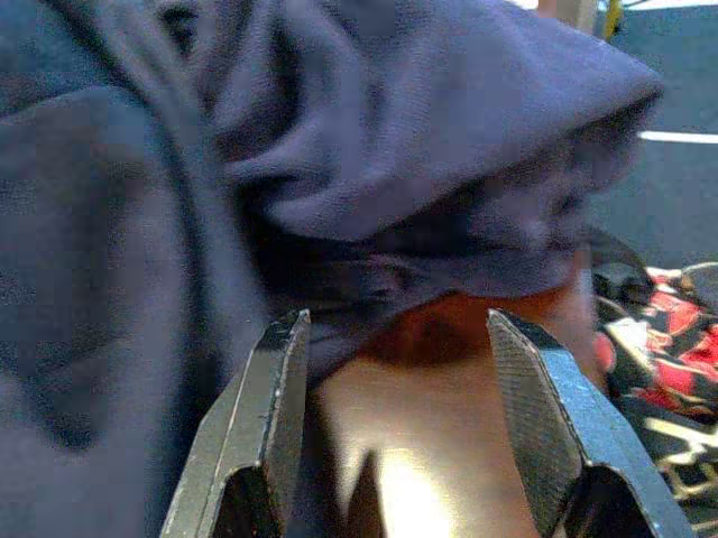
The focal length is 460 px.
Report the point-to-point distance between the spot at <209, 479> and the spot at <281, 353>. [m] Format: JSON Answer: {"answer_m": 0.026}
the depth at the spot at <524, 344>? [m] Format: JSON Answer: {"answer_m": 0.089}
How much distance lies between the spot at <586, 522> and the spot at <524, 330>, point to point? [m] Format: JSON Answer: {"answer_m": 0.035}
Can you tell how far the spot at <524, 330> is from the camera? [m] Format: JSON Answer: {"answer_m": 0.093}
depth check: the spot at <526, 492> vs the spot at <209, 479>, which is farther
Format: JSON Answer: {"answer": "spot at <526, 492>"}
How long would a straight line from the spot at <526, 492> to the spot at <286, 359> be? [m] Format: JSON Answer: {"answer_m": 0.054}
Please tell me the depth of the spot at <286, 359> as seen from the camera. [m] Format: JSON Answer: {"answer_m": 0.084}
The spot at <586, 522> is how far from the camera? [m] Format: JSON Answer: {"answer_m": 0.073}
